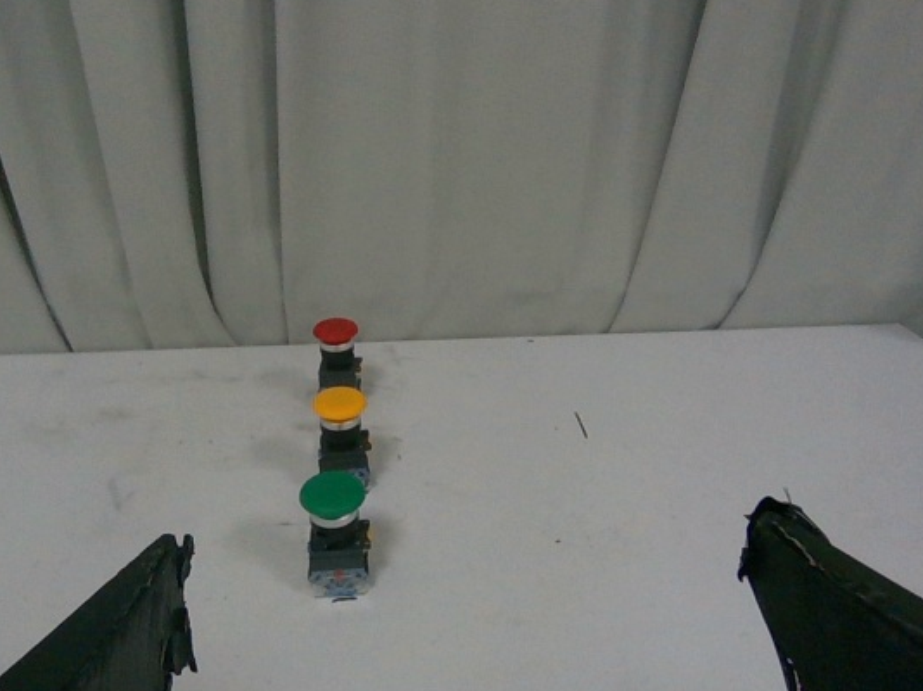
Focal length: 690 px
How far are the gripper fingertips from the green button near (334, 494)?
=> 30.2 cm.
In which lateral direction, left or right, does the yellow button near (337, 405) sit relative to the gripper?
=> Left.
How far forward must the end effector still travel before its fingertips come level with the yellow button near (337, 405)?
=> 33.1 cm.
